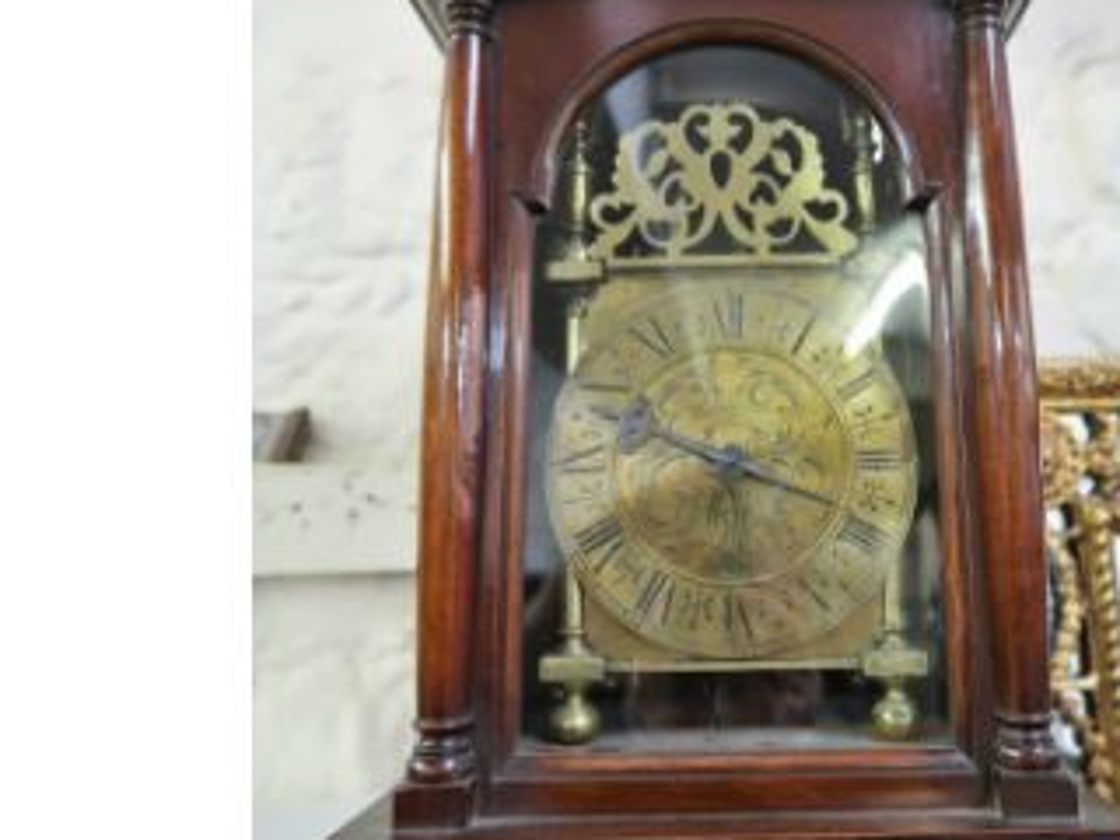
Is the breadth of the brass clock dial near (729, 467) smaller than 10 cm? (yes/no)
no

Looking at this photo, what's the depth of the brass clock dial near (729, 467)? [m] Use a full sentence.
From the viewpoint of this photo, the brass clock dial near (729, 467) is 0.592 m away.

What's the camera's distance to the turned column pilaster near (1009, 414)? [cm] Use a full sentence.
The turned column pilaster near (1009, 414) lies at roughly 56.1 cm from the camera.

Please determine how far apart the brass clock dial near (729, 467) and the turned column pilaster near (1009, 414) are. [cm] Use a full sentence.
The distance separating the brass clock dial near (729, 467) and the turned column pilaster near (1009, 414) is roughly 14.7 cm.

